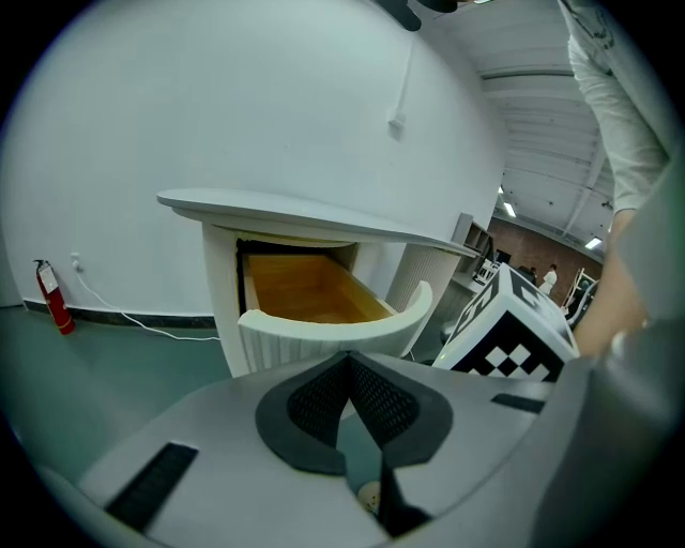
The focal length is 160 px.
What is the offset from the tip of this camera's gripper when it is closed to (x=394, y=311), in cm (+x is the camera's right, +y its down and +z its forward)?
(8.1, 1.3, 16.2)

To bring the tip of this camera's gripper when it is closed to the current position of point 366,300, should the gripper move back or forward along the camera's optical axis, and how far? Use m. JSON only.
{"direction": "forward", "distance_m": 0.209}

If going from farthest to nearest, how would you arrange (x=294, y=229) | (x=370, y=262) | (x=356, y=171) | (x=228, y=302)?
1. (x=370, y=262)
2. (x=356, y=171)
3. (x=228, y=302)
4. (x=294, y=229)

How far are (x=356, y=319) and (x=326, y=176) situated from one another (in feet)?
2.212

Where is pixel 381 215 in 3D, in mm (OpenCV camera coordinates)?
(226, -349, 916)

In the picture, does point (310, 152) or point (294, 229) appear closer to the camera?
point (294, 229)

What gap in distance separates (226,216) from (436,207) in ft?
4.359

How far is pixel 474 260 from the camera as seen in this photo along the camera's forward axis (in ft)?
5.264

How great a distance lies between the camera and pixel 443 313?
1455 millimetres

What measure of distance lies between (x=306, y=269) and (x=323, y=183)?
51.6cm

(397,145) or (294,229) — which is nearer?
(294,229)

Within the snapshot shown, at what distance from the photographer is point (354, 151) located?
2.245 ft

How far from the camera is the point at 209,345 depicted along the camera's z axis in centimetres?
66.4

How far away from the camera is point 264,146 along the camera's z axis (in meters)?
0.527

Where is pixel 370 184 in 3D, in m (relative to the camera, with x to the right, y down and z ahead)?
(0.147, -0.485, 0.802)

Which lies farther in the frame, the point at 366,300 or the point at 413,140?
the point at 413,140

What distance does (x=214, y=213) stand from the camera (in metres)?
0.126

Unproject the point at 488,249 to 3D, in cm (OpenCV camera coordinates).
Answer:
(160.3, -26.8, 142.6)

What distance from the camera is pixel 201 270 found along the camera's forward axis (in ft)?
2.048

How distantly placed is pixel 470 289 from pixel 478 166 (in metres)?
1.185

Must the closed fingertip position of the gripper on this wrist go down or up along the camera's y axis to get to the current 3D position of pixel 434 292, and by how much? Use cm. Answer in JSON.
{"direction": "down", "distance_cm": 4.1}

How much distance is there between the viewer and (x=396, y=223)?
988 millimetres

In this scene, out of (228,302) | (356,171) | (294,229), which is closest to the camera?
(294,229)

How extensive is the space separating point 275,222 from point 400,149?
3.261 feet

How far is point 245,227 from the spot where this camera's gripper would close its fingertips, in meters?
0.154

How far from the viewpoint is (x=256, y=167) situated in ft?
1.822

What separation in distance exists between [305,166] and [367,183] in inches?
13.28
